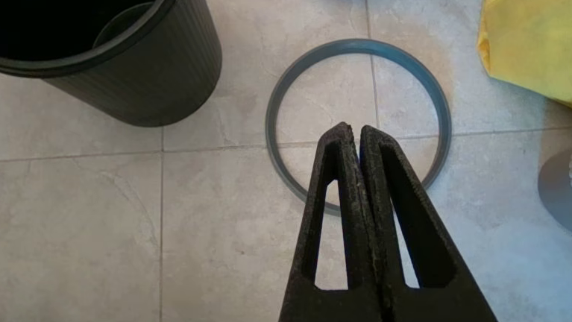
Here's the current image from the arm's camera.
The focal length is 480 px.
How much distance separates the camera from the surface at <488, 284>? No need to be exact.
That's 61 cm.
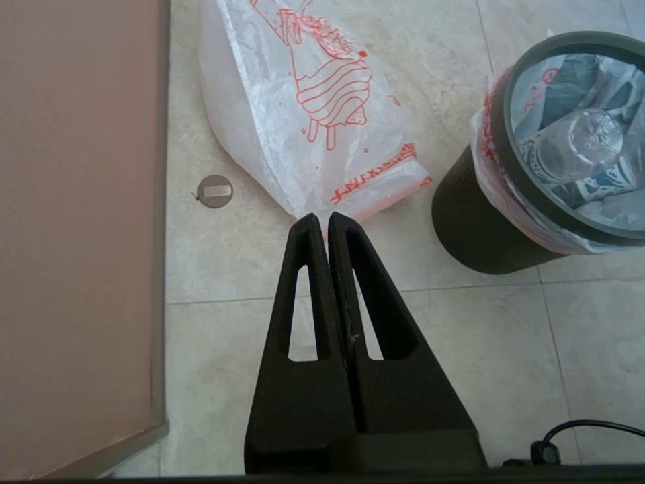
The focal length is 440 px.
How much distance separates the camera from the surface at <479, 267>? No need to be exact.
That's 72 cm.
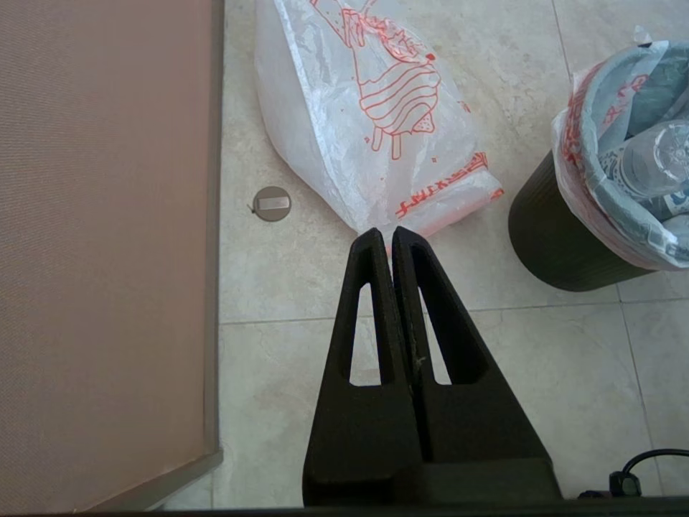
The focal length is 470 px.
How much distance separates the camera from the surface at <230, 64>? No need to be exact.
That's 81 cm.
